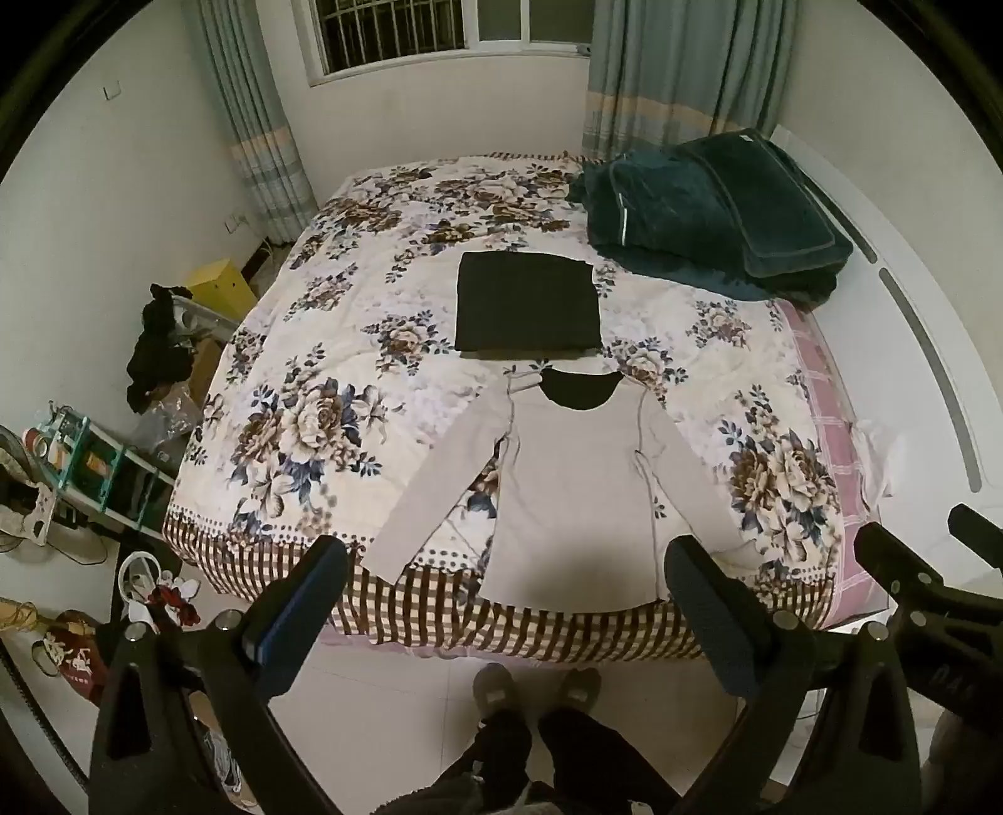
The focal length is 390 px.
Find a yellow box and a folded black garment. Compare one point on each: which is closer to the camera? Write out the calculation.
Yellow box: at (220, 289), depth ≈ 134.9 cm
Folded black garment: at (527, 301), depth ≈ 80.2 cm
Compare the depths: 80.2 < 134.9
Closer to the camera: folded black garment
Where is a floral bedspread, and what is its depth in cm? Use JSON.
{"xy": [326, 352], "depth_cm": 87.8}
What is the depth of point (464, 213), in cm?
113.4
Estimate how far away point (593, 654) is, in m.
0.612
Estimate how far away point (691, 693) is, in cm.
85.8
